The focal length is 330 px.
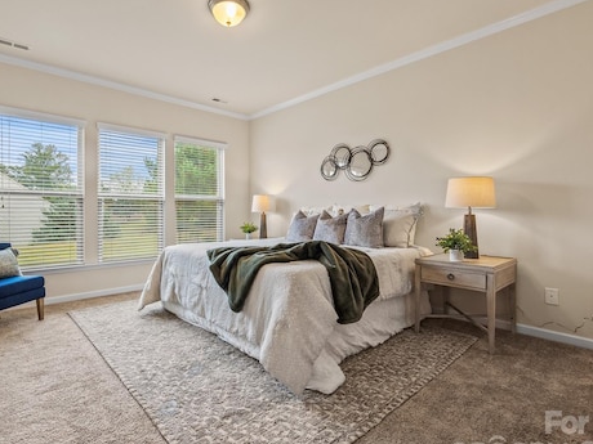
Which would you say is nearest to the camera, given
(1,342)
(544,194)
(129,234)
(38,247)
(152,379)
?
(152,379)

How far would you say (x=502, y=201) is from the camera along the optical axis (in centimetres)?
321

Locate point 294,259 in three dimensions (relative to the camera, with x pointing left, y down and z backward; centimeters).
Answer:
(3, 27, -248)

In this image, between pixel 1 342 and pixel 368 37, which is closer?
pixel 1 342

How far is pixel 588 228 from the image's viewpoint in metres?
2.84

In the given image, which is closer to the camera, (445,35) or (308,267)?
(308,267)

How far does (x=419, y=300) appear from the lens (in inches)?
119

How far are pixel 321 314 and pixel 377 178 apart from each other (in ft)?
7.65

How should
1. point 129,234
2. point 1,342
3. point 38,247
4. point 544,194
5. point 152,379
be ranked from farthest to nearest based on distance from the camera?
point 129,234 → point 38,247 → point 544,194 → point 1,342 → point 152,379

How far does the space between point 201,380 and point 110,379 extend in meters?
0.60

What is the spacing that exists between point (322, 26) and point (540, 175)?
2281mm

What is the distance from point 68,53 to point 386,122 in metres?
3.57

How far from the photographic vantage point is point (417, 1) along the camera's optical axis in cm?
273

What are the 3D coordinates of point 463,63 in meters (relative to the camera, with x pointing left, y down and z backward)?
(-1.61, -1.55, -3.38)

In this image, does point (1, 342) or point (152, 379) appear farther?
point (1, 342)

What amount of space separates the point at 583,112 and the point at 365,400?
2.76 meters

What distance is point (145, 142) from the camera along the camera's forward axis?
4437mm

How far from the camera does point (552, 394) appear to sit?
2126mm

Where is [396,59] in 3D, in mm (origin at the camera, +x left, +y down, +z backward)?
(-1087, -1808, -3773)

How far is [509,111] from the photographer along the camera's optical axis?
314 cm

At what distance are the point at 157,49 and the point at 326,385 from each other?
3435 mm

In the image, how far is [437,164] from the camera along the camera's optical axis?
3.58m

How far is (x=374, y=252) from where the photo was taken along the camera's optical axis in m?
3.00
